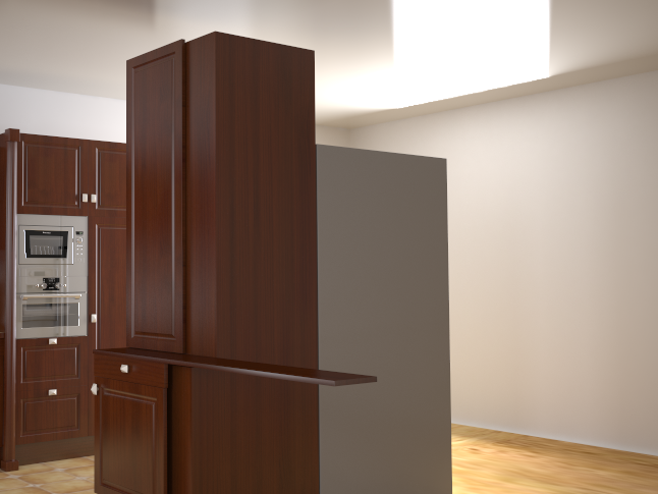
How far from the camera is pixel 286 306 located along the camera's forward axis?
13.2 ft

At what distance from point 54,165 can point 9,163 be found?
33 cm

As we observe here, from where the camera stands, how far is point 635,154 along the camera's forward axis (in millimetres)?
6062

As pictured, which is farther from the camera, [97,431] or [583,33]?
[583,33]

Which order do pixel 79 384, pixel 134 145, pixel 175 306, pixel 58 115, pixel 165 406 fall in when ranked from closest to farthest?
pixel 165 406
pixel 175 306
pixel 134 145
pixel 79 384
pixel 58 115

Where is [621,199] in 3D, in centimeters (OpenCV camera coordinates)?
(193, -32, 613)

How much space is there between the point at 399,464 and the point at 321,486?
0.52m

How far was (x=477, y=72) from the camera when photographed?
5900mm

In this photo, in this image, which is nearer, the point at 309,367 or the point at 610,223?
the point at 309,367

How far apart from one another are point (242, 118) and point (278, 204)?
1.36 ft

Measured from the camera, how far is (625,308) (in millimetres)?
6097

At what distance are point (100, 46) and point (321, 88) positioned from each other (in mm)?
1777

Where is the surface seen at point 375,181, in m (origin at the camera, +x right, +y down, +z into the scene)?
(0.22, -0.32, 4.44)

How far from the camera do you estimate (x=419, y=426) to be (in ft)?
15.1

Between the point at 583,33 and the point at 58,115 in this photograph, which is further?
the point at 58,115

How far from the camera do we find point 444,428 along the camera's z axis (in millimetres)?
4717

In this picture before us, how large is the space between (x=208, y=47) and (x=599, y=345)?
3669 millimetres

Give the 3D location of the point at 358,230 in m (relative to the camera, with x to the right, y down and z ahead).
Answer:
(0.14, -0.08, 4.35)

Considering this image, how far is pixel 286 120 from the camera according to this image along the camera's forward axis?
406 cm

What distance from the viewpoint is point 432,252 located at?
4.70 meters

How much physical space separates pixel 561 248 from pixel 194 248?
3379mm

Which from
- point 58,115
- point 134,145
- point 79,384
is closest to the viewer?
point 134,145

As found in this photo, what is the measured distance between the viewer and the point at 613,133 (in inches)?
243
